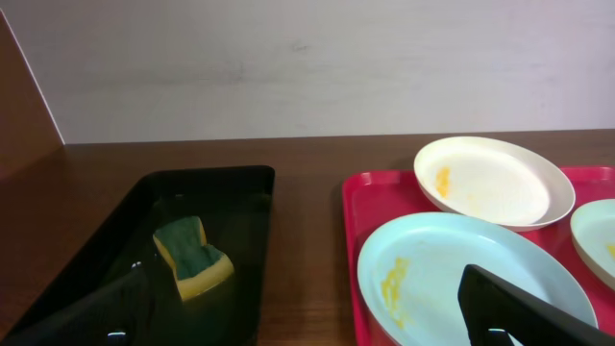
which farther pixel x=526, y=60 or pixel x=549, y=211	Pixel x=526, y=60.
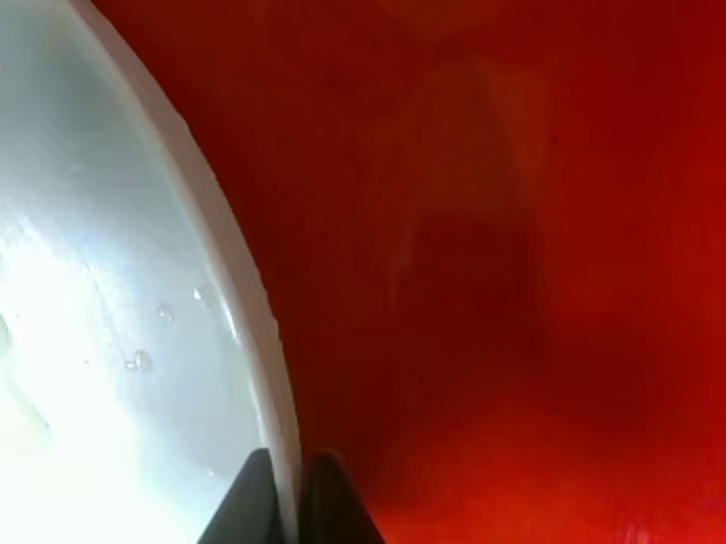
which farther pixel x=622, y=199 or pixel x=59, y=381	Pixel x=59, y=381.
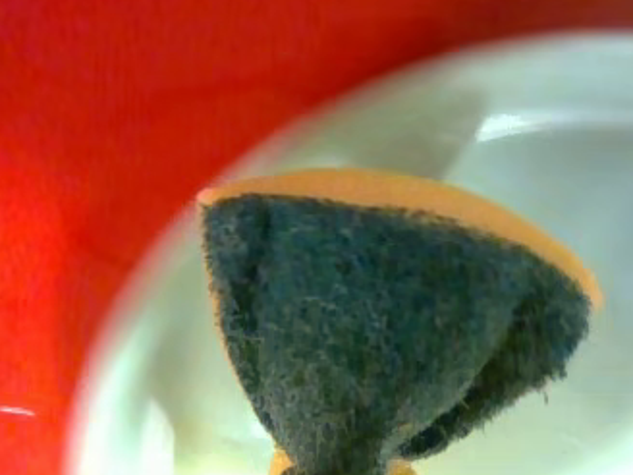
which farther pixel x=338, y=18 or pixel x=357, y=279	Pixel x=338, y=18.
